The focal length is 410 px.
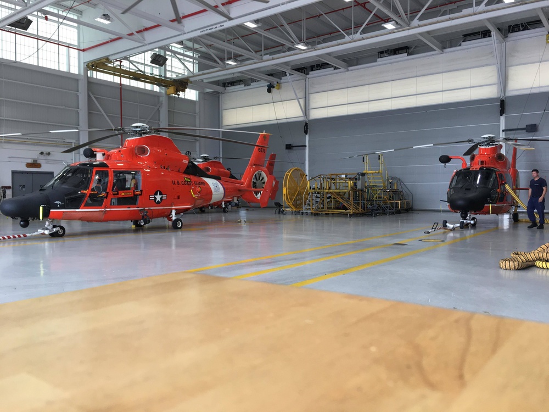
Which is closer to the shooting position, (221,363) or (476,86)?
(221,363)

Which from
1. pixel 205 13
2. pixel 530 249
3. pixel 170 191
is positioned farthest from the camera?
pixel 205 13

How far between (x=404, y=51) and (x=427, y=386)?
2273 centimetres

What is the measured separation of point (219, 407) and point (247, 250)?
558 centimetres

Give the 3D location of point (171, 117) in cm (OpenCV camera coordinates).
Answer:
(-696, -596, 2727)

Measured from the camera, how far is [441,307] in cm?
374

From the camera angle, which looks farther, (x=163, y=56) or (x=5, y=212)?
(x=163, y=56)

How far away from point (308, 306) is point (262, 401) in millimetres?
1738

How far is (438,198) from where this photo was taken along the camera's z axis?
70.1ft

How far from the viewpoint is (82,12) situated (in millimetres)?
20719

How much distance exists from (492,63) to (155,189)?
57.3 ft

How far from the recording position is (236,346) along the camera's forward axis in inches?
109

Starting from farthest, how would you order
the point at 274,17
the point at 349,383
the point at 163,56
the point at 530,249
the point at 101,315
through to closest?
the point at 163,56 → the point at 274,17 → the point at 530,249 → the point at 101,315 → the point at 349,383

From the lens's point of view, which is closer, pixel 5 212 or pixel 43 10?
pixel 5 212

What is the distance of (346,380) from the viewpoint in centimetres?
225

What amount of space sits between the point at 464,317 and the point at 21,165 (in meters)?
22.6

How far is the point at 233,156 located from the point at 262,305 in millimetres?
25752

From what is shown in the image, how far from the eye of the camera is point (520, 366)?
242cm

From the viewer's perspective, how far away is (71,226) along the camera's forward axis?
1328 centimetres

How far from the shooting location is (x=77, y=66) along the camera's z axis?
22.2 meters

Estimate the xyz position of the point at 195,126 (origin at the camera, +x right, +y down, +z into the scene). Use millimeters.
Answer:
(-5621, -5699, 28938)

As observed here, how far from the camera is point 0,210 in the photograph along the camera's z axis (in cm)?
895

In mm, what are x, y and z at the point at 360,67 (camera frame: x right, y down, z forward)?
(4958, -8000, 23406)
